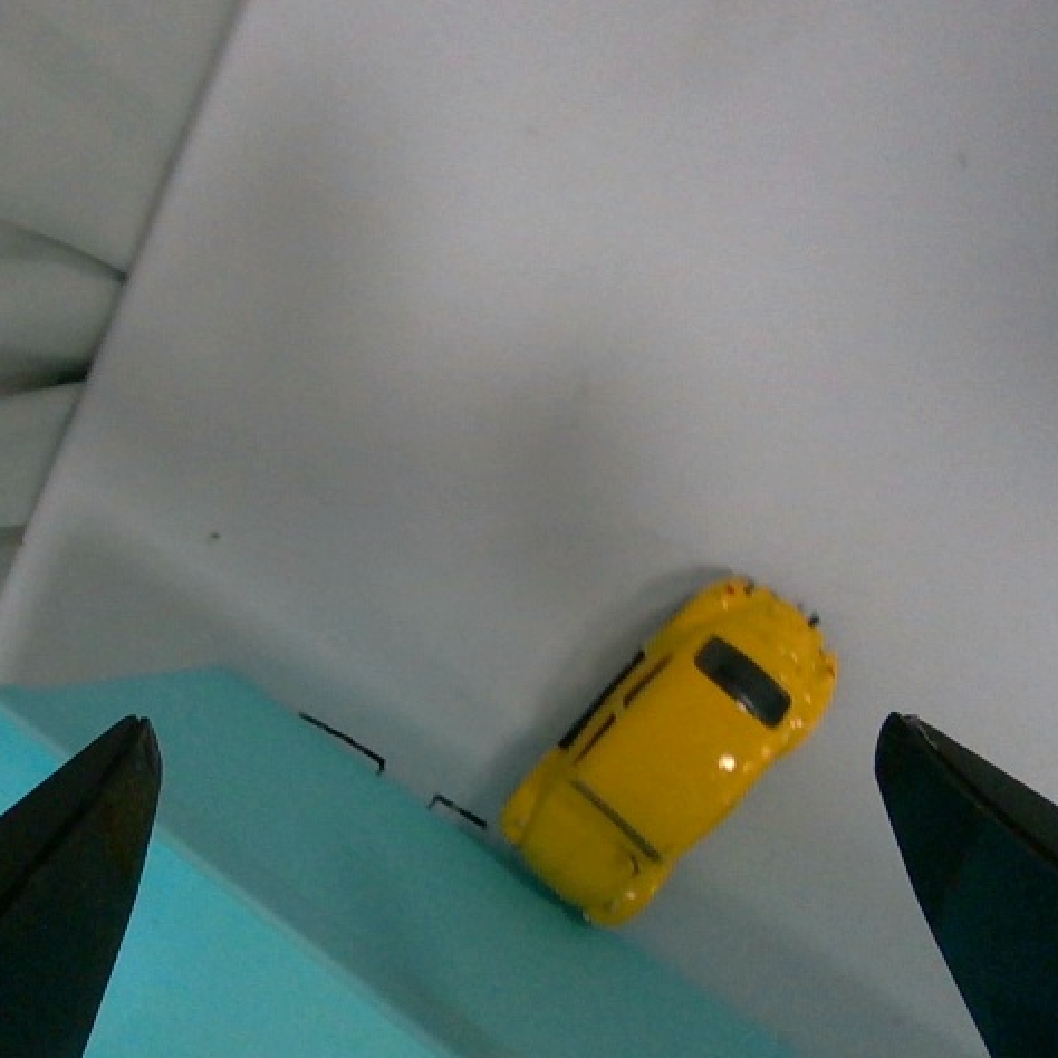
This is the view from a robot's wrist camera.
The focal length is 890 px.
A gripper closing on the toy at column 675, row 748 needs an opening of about 0.043 metres.
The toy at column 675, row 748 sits 0.225 metres from the camera.
